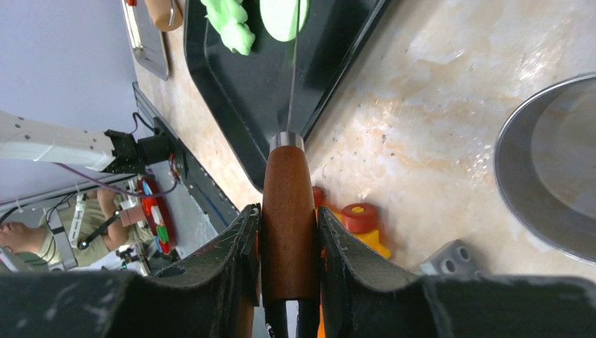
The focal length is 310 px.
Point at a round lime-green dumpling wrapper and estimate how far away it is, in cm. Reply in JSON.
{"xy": [282, 14], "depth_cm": 25.2}
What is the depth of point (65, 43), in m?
0.738
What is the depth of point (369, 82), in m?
0.210
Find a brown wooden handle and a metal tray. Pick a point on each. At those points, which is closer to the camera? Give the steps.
Brown wooden handle: at (290, 282), depth ≈ 11.1 cm
Metal tray: at (241, 82), depth ≈ 35.5 cm
Depths: 11.1 < 35.5
Answer: brown wooden handle
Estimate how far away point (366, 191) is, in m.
0.244
